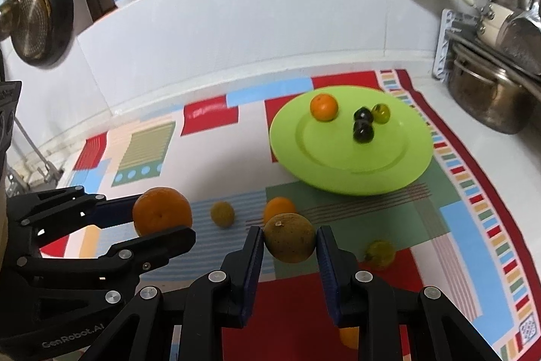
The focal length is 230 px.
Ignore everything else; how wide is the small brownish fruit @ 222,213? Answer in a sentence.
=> The span of the small brownish fruit @ 222,213 from edge to edge is 2.7 cm.
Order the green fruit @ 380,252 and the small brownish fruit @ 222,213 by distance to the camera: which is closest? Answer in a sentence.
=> Weighing the green fruit @ 380,252 against the small brownish fruit @ 222,213 for camera distance, the nearer is the green fruit.
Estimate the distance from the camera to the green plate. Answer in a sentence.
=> Measured from the camera, the green plate is 24.7 cm away.
